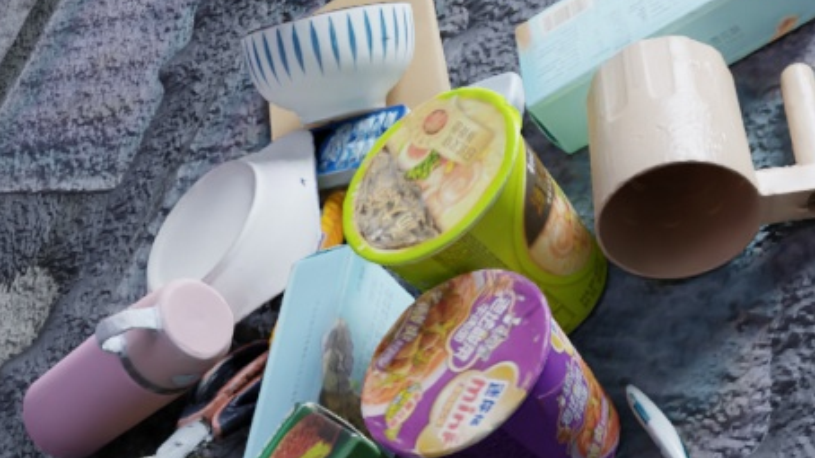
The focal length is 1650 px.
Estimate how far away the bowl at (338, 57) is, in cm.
111.3
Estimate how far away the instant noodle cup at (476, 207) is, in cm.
90.5
